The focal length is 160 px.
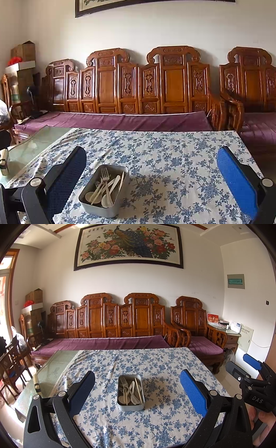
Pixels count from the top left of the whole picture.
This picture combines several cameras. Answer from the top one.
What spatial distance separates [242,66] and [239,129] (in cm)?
76.6

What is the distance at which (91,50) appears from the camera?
171.8 cm

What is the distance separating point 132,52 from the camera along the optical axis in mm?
1609

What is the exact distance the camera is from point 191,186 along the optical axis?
1.676 ft

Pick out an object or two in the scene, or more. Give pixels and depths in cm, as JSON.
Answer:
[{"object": "blue-flowered tablecloth", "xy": [178, 163], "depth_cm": 64.8}, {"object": "grey metal tin", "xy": [100, 208], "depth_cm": 39.7}]

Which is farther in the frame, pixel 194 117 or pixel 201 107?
pixel 201 107

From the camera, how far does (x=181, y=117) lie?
137.6 cm

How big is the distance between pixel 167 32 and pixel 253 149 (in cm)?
129.7

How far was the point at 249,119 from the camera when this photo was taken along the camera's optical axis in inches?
44.60

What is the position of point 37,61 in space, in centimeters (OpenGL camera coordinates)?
(-150.4, 71.2, -197.7)

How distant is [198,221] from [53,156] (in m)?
0.733

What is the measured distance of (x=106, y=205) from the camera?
447 mm

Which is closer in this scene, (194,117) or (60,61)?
(194,117)

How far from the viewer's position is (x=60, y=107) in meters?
1.894

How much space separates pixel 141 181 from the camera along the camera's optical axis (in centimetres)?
56.5

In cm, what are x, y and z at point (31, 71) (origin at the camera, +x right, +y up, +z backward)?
(-150.9, 53.7, -187.1)

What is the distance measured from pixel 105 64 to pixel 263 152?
166.3cm
